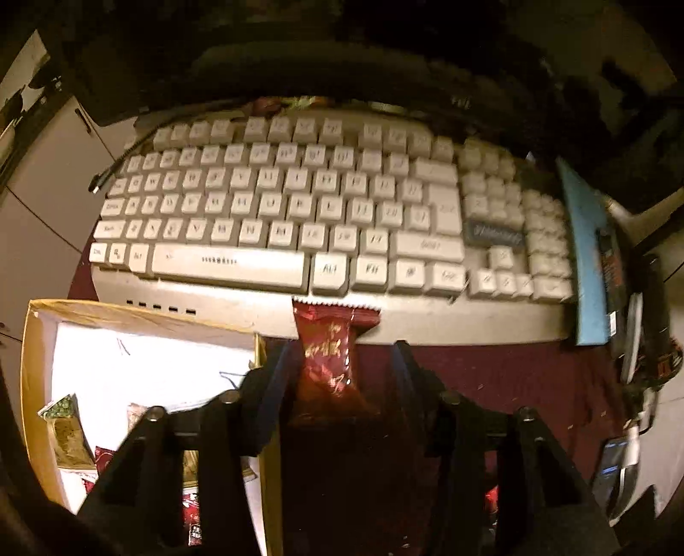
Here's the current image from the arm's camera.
[request] Work out whether the dark red snack packet at (327, 364) or the spot at pixel (556, 248) is the more distant one.
[reply] the spot at pixel (556, 248)
[request] From this vantage point, how far off is the spot at pixel (143, 372)?
[reply] 134 millimeters
[request] Out of the white keyboard at (299, 214) and the spot at pixel (424, 386), which one is the farther away?
[reply] the white keyboard at (299, 214)
[request] How much distance lies between the spot at pixel (388, 357) and the maroon cloth at (513, 377), point to point?
[reply] 101 millimeters
